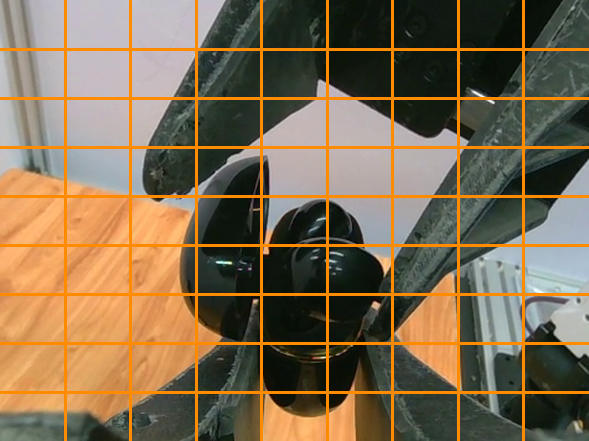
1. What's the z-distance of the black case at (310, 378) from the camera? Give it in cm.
10.9 centimeters from the camera.
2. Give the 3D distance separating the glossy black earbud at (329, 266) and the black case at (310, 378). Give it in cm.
2.4 centimeters
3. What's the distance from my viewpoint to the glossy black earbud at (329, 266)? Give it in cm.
About 10.9 centimeters from the camera.
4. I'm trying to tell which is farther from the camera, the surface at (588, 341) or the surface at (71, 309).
That would be the surface at (71, 309).
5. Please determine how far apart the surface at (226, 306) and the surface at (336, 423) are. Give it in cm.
I'd say 50.5 centimeters.
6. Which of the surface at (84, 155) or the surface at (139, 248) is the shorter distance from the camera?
The surface at (139, 248) is closest.
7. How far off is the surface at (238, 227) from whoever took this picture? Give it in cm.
About 11.2 centimeters from the camera.
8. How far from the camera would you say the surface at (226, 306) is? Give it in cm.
Maybe 10.1 centimeters.
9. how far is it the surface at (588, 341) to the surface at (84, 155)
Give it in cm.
Estimated: 76.8 centimeters.
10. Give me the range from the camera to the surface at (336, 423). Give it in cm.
56.1 centimeters, roughly.
